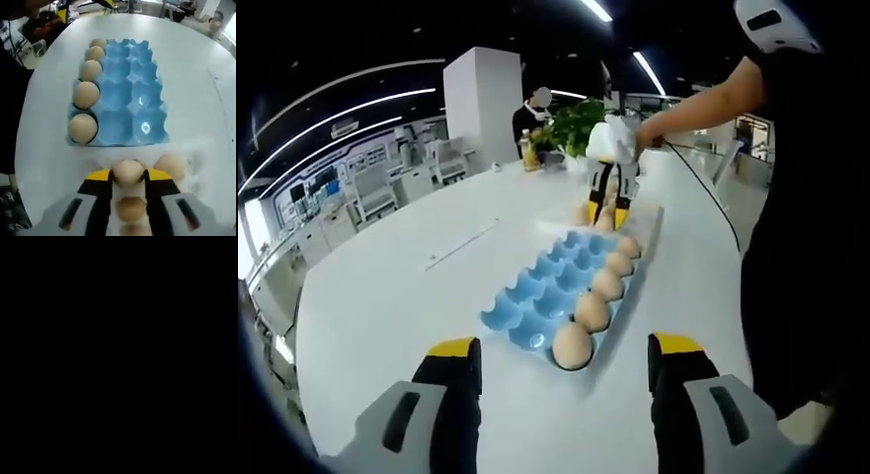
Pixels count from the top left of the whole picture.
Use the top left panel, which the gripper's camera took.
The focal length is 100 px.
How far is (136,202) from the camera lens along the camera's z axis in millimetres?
94

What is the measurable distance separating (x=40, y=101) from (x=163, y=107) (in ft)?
0.817

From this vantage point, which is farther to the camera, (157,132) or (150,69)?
(150,69)

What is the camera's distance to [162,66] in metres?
0.200

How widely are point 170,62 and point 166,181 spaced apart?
25.0 centimetres

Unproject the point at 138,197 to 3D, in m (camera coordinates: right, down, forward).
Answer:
(0.024, 0.103, 0.104)

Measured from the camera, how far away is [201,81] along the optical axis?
0.189 meters

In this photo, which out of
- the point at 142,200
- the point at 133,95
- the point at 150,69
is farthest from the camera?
the point at 150,69

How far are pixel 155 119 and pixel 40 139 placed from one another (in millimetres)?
210

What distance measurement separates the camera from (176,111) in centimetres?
16.5

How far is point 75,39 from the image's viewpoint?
0.261m

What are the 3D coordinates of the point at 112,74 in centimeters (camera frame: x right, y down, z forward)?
(-1.1, -7.3, 16.5)

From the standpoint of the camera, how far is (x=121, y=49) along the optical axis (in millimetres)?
187

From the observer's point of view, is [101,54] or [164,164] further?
[101,54]

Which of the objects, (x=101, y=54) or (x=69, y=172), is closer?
(x=69, y=172)

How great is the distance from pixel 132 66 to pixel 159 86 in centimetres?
5.8

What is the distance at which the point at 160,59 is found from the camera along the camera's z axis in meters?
0.209

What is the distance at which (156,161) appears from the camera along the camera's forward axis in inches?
4.57

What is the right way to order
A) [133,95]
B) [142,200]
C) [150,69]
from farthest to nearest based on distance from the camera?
[150,69] > [133,95] > [142,200]

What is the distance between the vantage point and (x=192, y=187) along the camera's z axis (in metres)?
0.103

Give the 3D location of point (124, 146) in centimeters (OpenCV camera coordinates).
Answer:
(0.8, 3.5, 12.4)

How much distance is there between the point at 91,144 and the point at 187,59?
12.66 inches

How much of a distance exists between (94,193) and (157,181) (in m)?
0.054
